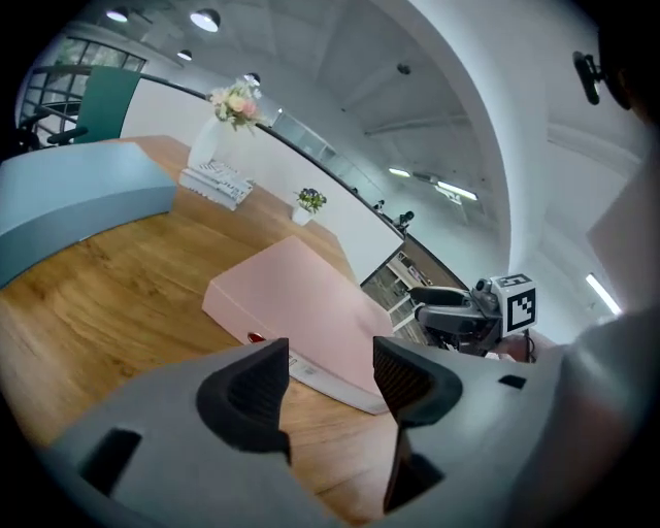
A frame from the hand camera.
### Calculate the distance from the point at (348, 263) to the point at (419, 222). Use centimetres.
526.7cm.

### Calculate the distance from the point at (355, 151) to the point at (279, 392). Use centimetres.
639.1cm.

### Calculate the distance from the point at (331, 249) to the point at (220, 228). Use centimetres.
43.6cm.

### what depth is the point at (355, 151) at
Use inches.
192.4in.

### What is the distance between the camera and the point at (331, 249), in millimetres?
649mm.

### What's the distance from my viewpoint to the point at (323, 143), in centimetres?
462.6cm.

